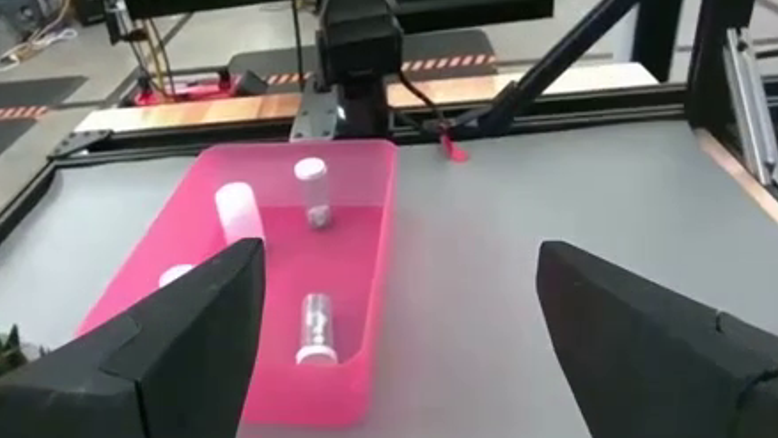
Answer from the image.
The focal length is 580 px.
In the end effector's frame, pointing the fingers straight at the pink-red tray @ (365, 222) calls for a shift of 0.001 m right and 0.171 m down.
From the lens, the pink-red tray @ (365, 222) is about 0.516 m away.
